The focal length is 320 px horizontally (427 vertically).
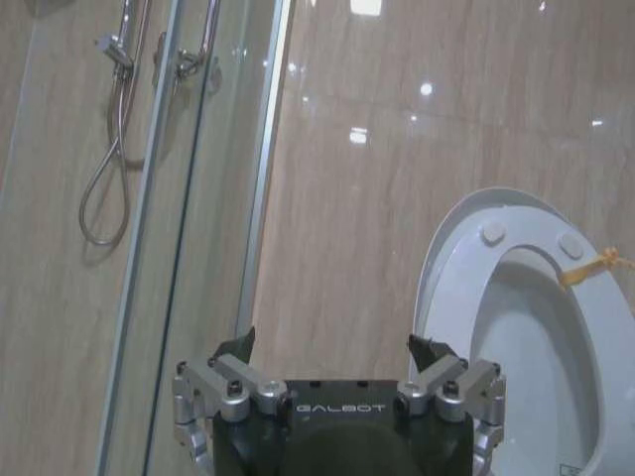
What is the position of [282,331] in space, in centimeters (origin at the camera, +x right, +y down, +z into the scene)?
(-9.6, 18.5, 87.6)

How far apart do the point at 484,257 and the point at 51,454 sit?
119.7cm

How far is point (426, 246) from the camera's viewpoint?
895mm

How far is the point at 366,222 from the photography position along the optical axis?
91.0 centimetres

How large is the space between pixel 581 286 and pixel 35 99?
60.15 inches

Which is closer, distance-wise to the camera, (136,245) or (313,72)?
(136,245)

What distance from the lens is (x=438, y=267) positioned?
0.594 m

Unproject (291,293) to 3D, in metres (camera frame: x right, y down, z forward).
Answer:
(-0.074, 0.108, 0.892)

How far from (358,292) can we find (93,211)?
828 millimetres

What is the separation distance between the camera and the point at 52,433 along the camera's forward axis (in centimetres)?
92.8

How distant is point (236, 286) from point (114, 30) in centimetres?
78.8

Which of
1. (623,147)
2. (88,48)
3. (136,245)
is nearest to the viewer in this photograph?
(136,245)

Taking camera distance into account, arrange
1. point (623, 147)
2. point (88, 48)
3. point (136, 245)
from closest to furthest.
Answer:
point (136, 245), point (623, 147), point (88, 48)

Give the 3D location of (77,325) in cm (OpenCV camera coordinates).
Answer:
(-71.4, 19.0, 96.1)

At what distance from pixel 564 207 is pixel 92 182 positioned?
1384mm

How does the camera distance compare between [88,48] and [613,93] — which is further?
[88,48]

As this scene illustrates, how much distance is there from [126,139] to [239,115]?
45.2 cm

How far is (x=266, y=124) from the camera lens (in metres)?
0.929

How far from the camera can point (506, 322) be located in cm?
62.6

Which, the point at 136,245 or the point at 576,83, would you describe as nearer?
the point at 136,245

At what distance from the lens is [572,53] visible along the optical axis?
92.0 centimetres

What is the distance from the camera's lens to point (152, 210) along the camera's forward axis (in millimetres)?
473

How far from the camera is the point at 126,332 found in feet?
1.347
